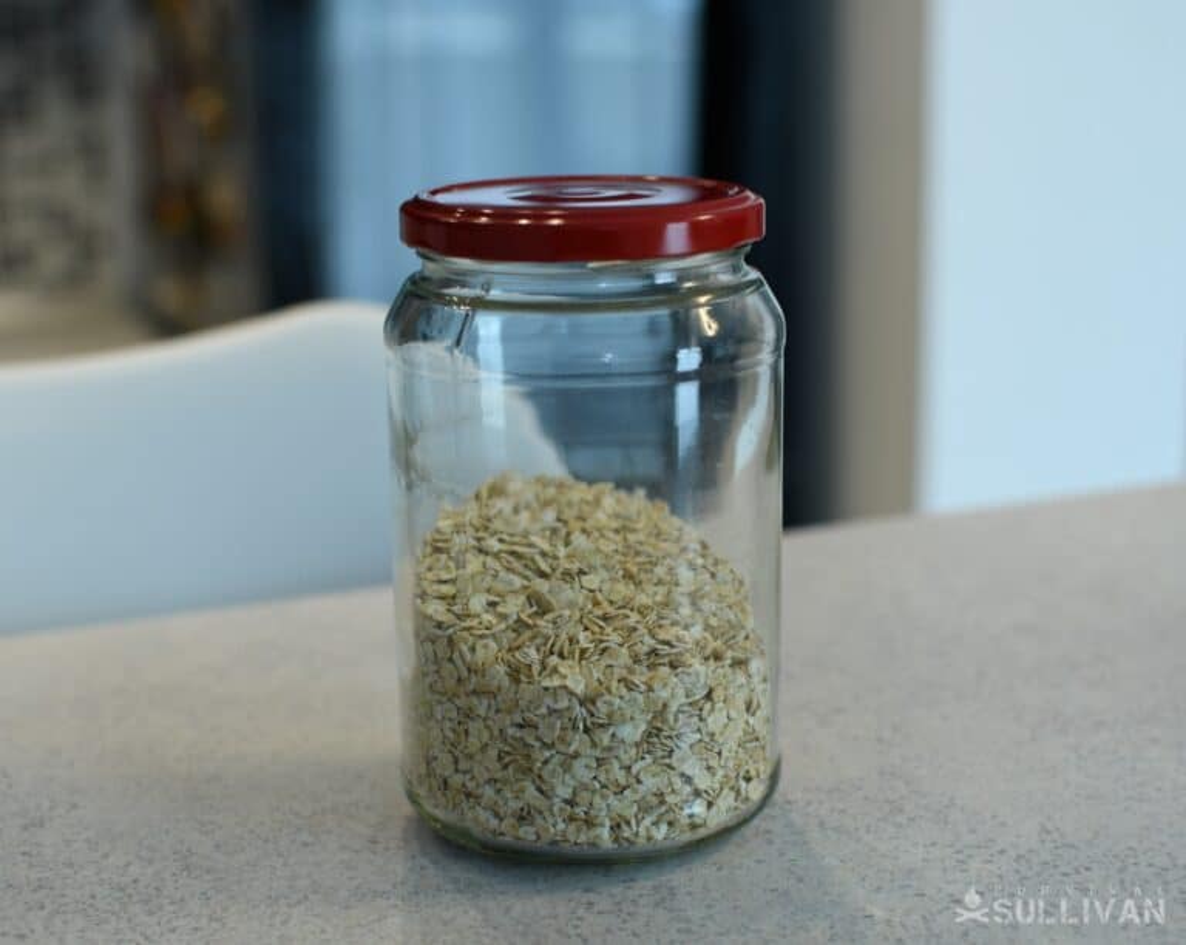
[INFO] measured depth of the red metal lid at pixel [582, 218]: 54 cm.
[INFO] distance from camera to the glass jar at pixel [586, 511]: 59 cm.
[INFO] estimated 3D distance, the glass jar at pixel [586, 511] to the red metal lid at pixel [582, 218]: 8 cm.
